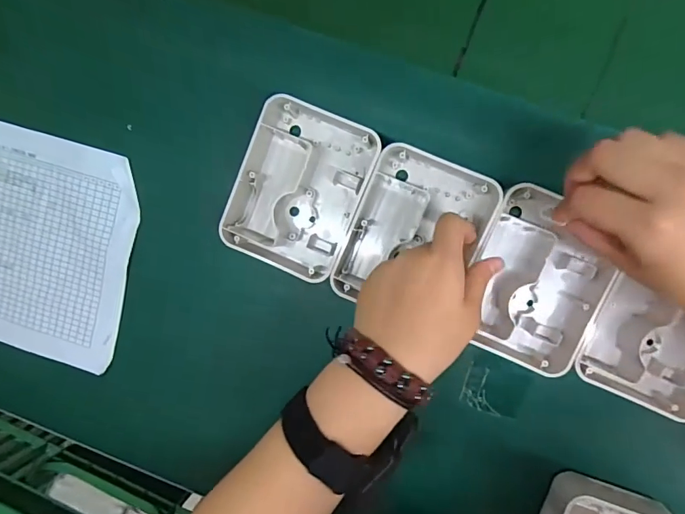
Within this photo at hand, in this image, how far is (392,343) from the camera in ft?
0.863

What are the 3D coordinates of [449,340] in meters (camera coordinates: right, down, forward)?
(0.064, 0.050, 0.265)

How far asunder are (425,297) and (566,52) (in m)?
0.379

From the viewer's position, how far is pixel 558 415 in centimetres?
37.4

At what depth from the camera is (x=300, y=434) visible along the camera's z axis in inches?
9.86

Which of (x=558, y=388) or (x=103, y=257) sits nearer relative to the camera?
(x=558, y=388)

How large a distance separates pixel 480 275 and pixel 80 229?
0.357 m

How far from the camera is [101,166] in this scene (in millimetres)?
400

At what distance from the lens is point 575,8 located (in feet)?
1.532

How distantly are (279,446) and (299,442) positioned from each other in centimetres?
2.6

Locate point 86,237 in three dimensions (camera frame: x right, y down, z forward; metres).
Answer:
(-0.237, -0.018, 0.416)

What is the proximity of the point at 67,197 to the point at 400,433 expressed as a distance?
0.364m

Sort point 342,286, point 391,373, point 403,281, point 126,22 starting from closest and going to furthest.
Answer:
point 391,373 → point 403,281 → point 342,286 → point 126,22

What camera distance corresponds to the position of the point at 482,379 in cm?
38.5

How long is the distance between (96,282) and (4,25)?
9.52 inches

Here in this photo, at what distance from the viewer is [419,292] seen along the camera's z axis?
0.869 ft

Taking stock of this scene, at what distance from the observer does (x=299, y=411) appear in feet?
0.858

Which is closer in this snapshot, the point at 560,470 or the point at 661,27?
the point at 560,470

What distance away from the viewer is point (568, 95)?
0.488m

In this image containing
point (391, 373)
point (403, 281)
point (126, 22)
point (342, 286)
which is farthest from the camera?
point (126, 22)

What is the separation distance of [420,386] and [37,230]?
38.3 cm

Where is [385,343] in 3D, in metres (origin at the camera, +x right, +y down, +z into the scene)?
(0.026, 0.052, 0.264)

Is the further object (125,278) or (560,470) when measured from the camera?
(125,278)
